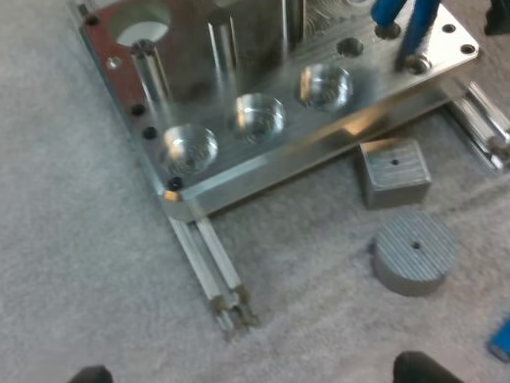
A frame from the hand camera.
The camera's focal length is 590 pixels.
> With x increasing rightward, is the step dx from the image centre to the round grey disc positive?
yes
> Measuring in pixels up from the bottom edge of the photo, is the round grey disc at a greater height than the grey square block seen at [394, 172]?
no
